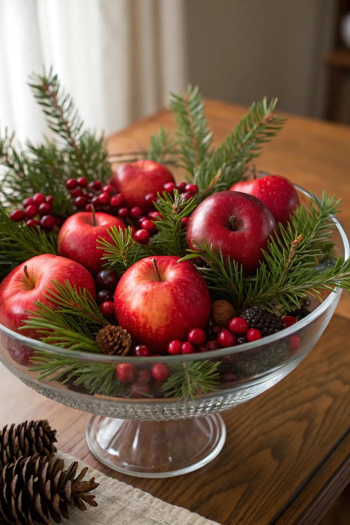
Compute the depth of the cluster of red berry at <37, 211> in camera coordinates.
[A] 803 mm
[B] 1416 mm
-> A
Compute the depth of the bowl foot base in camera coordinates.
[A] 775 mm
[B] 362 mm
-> A
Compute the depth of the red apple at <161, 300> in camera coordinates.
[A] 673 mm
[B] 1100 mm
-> A
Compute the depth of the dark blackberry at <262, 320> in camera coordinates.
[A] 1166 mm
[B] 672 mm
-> B
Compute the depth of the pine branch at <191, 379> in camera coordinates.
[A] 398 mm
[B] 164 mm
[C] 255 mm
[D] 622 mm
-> D
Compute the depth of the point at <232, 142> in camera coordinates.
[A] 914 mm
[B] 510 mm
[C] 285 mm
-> A
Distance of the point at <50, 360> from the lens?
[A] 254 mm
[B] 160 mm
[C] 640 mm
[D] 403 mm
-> C
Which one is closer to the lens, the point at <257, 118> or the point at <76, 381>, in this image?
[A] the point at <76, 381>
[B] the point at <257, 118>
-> A
